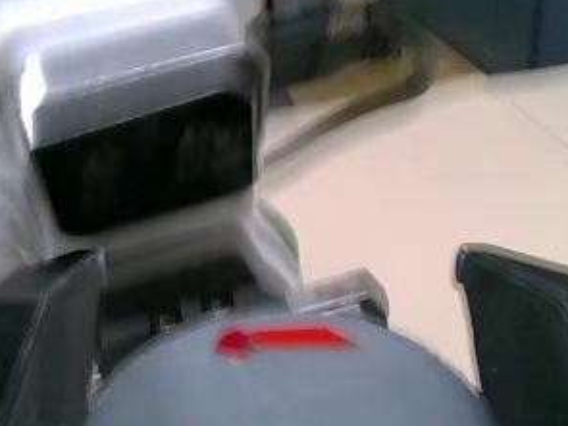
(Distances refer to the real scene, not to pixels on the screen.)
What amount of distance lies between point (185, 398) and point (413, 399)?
2.5cm

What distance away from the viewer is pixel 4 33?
123 mm

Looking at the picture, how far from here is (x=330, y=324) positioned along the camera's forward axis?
0.095 meters

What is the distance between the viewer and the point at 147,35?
121mm

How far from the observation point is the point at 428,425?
8.1 cm

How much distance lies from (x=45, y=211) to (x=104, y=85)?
2.7cm

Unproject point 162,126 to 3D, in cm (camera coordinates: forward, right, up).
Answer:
(12.5, -2.0, 1.4)

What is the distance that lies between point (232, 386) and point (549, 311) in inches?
1.37

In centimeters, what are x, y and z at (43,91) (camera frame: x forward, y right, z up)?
(11.7, -3.7, 1.9)

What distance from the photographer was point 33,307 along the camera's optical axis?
0.075 metres

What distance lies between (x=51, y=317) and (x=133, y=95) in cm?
5.2

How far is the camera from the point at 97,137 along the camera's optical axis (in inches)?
4.77

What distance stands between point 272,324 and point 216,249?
0.192ft

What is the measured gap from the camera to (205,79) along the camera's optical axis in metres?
0.123

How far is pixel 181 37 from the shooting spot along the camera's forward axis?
12.2cm

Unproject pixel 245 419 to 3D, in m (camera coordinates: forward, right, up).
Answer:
(0.081, -0.004, -0.022)

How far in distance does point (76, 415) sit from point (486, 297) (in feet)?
0.166

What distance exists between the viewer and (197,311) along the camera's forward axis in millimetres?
154
